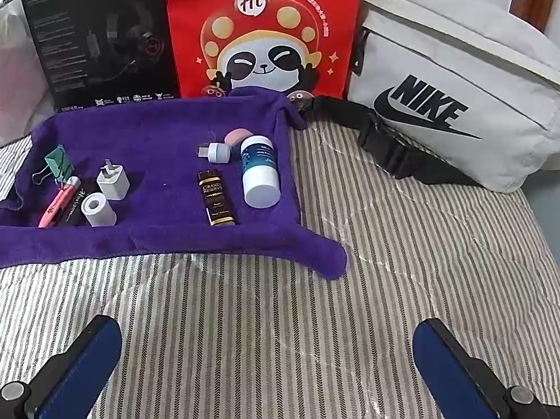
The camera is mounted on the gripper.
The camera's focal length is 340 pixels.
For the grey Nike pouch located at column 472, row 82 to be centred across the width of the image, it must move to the left.
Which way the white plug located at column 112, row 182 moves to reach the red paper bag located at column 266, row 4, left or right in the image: right.
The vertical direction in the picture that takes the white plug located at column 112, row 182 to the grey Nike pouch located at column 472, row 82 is up.
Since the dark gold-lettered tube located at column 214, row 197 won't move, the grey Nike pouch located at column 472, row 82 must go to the left in the image to meet it.
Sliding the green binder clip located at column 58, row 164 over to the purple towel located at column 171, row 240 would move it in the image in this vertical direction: down.
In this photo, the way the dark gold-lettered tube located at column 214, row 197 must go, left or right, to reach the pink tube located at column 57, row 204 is left.
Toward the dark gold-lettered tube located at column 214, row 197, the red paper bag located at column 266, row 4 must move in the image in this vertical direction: down.
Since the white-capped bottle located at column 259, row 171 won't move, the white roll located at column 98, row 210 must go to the right in the image to meet it.
